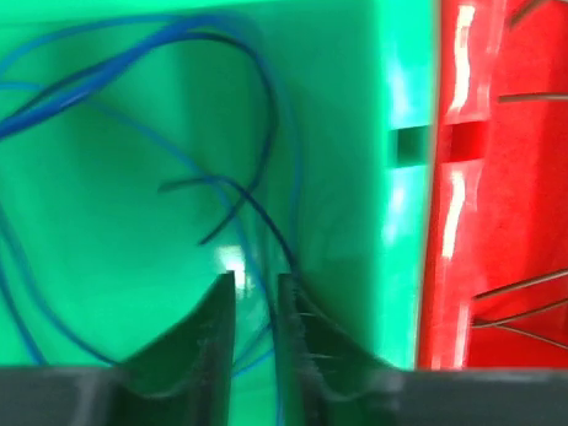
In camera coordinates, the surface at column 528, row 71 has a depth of 167mm.
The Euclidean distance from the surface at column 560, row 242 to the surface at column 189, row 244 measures 147mm.
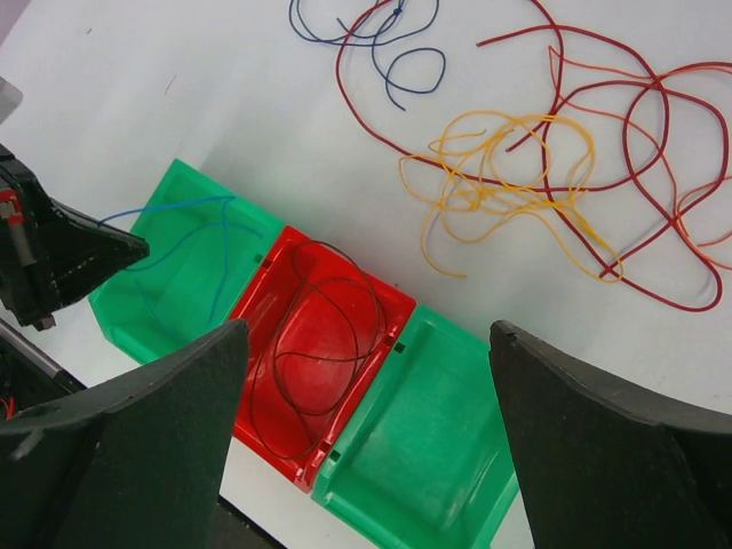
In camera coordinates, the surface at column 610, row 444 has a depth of 73mm.
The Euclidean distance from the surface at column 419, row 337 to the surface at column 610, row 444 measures 255mm.
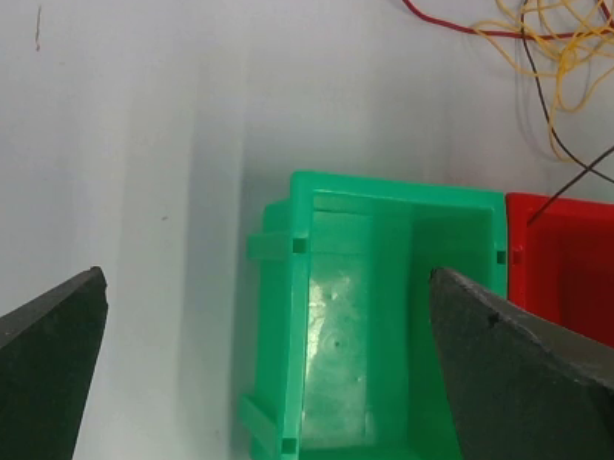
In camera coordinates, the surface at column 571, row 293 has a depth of 407mm.
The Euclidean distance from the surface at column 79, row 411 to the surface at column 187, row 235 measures 202mm.
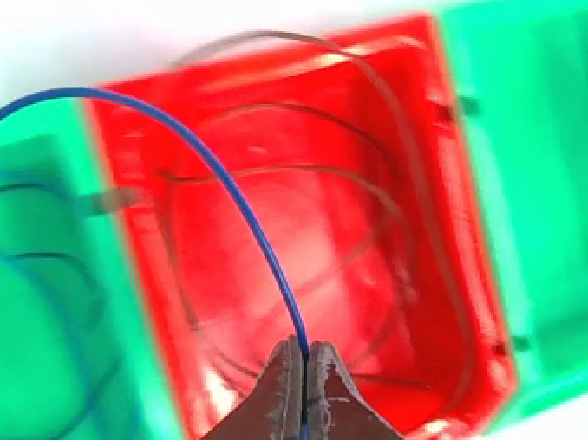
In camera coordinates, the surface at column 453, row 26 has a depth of 237mm.
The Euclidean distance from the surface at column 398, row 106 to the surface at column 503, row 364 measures 104mm.
